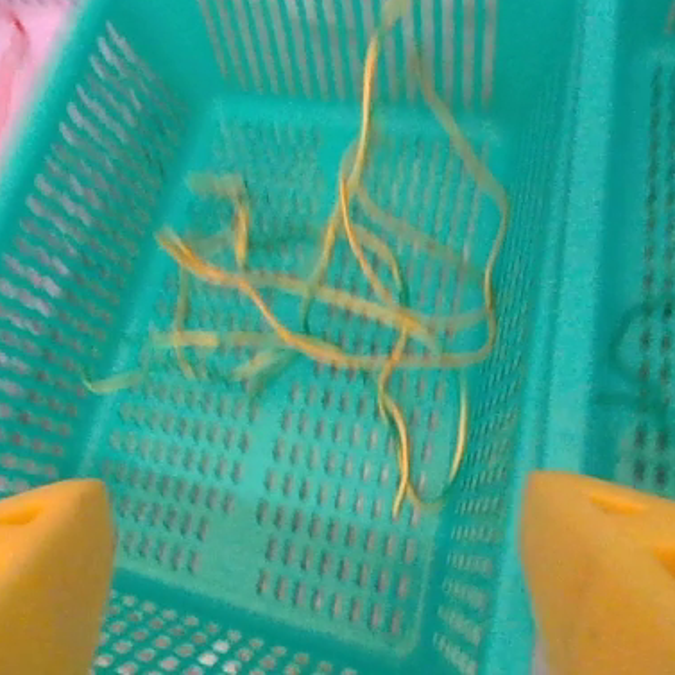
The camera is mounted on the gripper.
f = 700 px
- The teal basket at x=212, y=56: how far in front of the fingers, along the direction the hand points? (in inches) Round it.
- 14 inches
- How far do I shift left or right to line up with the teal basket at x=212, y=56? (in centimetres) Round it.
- Left: 6 centimetres
